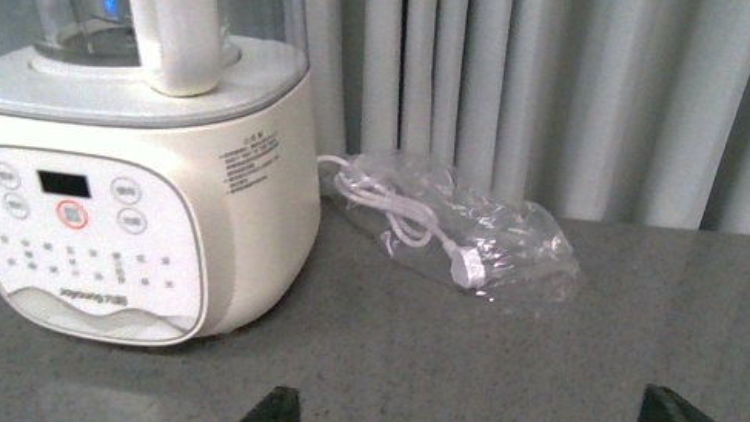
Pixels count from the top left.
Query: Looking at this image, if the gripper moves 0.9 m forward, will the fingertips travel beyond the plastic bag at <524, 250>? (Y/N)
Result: Y
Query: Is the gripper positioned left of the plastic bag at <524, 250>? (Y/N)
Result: Y
